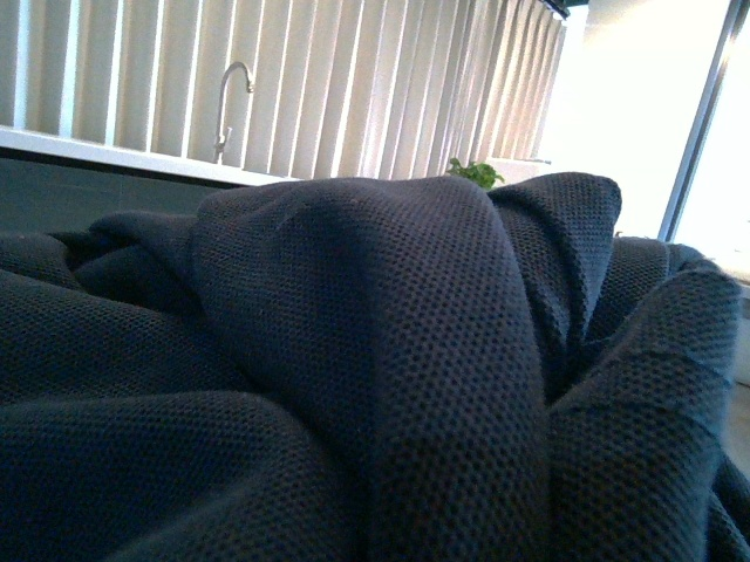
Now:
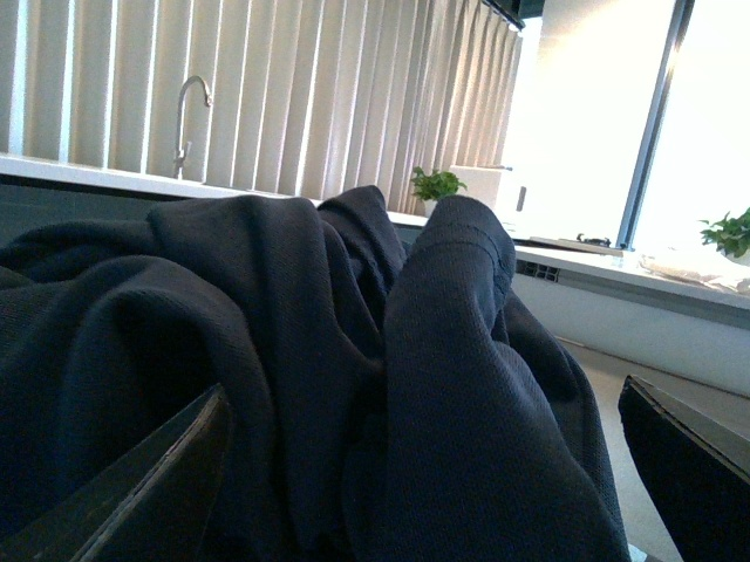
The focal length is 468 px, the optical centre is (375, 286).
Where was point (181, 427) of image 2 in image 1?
on the gripper
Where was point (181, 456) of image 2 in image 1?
on the gripper
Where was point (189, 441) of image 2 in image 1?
on the gripper
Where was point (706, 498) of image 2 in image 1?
on the gripper
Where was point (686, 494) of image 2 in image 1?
on the gripper
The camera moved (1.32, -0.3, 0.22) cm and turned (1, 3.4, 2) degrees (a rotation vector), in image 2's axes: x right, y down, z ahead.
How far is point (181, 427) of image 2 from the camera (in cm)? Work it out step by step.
Same point in image 1: it moves with the camera, so can't triangulate
Estimated depth ≈ 8.0 cm
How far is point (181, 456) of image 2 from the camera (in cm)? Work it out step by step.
Same point in image 1: it moves with the camera, so can't triangulate
Estimated depth ≈ 7.5 cm
